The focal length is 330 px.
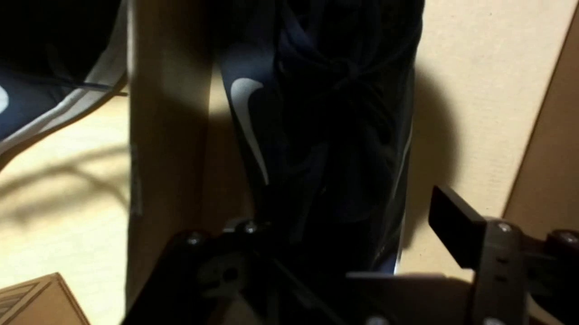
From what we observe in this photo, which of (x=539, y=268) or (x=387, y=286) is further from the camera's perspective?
(x=539, y=268)

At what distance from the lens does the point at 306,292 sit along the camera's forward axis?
3.21 inches

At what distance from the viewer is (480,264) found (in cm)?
9.1

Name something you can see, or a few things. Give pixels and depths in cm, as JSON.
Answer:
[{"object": "shoe", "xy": [343, 117], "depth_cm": 13.7}]

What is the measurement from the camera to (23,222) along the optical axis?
254mm

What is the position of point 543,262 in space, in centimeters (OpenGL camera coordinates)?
(8.5, -3.4, -11.2)

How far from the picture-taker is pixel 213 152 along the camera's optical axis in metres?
0.243

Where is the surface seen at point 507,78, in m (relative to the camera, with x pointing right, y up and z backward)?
(0.146, 0.058, -0.226)

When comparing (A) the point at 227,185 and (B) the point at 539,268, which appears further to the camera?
(A) the point at 227,185

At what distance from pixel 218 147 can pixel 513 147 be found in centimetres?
21.5

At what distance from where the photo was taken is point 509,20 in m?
0.215

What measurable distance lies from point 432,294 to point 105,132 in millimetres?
228

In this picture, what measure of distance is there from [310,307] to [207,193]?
0.609 feet

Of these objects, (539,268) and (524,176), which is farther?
(524,176)

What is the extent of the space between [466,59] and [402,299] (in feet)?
0.631

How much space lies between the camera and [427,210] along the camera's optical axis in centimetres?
25.6

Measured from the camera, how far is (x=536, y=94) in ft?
0.754

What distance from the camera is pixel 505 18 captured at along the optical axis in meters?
0.214
